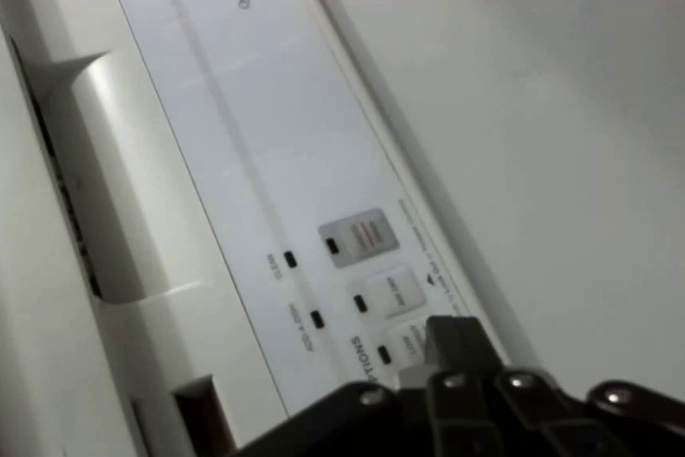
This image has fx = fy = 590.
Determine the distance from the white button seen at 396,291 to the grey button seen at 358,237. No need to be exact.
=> 2 cm.
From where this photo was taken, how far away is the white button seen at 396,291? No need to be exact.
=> 19 cm.
